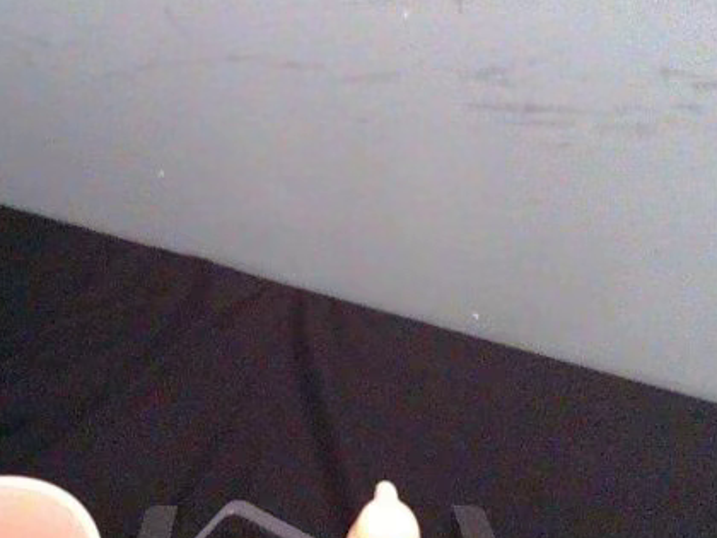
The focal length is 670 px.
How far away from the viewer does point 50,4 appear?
1.801 ft

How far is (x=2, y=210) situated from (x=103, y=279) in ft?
0.773

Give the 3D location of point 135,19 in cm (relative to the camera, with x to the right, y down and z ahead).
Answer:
(-17.0, -19.1, 51.0)

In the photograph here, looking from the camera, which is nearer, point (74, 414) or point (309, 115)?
point (74, 414)

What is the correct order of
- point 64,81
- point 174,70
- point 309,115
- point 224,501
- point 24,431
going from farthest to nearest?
1. point 64,81
2. point 174,70
3. point 309,115
4. point 24,431
5. point 224,501

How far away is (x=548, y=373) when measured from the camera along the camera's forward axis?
1.435ft

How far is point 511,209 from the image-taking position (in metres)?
0.428

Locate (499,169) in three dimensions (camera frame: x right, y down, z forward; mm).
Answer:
(83, -59, 420)

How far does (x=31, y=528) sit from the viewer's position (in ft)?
0.920

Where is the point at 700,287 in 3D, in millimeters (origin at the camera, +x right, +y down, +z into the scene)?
(188, 11, 393)

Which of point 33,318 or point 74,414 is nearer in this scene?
point 74,414

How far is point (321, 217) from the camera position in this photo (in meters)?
0.508

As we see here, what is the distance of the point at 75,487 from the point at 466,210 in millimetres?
293

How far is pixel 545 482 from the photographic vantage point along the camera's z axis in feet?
1.185

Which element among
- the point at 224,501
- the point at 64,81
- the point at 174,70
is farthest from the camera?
the point at 64,81

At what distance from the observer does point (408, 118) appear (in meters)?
0.434

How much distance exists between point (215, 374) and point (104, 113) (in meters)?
0.276

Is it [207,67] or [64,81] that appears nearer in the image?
[207,67]

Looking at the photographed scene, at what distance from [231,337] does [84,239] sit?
244 millimetres

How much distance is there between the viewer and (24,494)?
27.7 centimetres

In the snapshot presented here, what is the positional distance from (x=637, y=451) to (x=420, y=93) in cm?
24.0

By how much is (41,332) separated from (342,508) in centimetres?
29.9

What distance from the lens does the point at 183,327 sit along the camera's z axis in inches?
19.64
